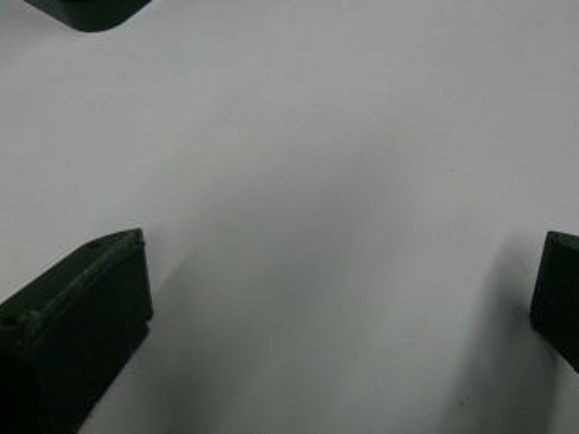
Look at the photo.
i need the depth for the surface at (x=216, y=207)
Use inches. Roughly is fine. It's roughly 5 in from the lens.
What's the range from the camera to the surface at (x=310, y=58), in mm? About 142 mm.
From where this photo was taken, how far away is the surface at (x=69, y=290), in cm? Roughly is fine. It's about 7 cm away.
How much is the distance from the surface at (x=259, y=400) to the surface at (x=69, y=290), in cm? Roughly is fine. Estimated: 5 cm.
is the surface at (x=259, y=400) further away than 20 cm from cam No
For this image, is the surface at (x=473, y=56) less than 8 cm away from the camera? No
